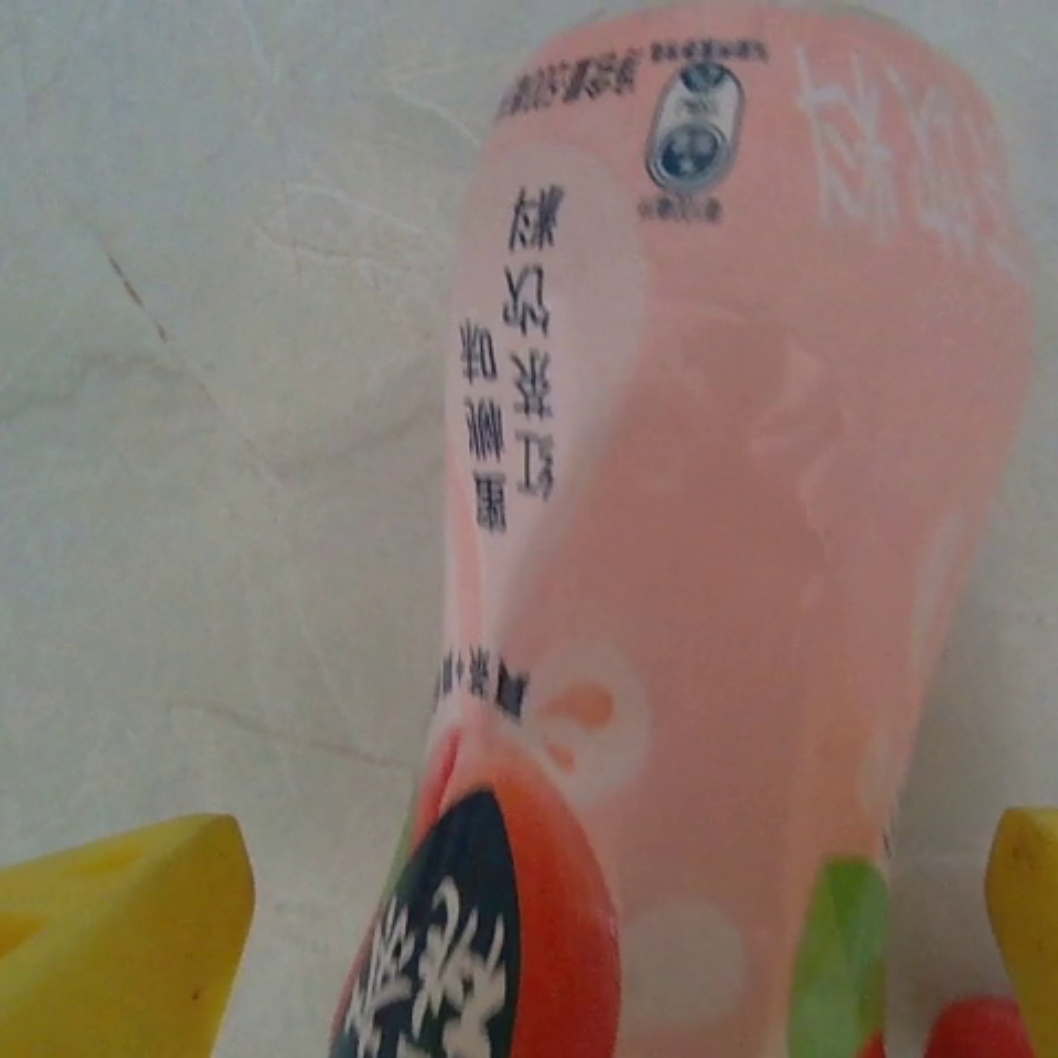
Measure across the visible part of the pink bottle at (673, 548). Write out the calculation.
True span ≈ 5.2 cm
Opposite edges: (445, 511), (956, 596)
Span in the image = √((956 - 445)² + (596 - 511)²) = 518 px
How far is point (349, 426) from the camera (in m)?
0.142
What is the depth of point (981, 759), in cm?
13.0
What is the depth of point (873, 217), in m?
0.070
